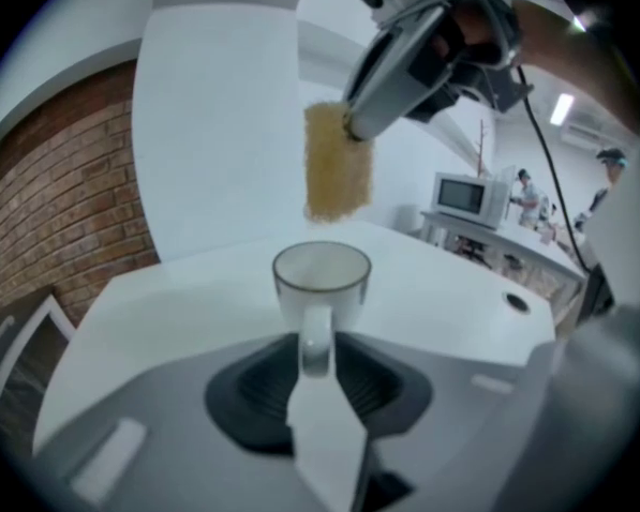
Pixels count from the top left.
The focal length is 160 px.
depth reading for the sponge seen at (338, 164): 101 mm
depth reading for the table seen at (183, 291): 219 mm
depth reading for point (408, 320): 184 mm
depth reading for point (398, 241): 407 mm
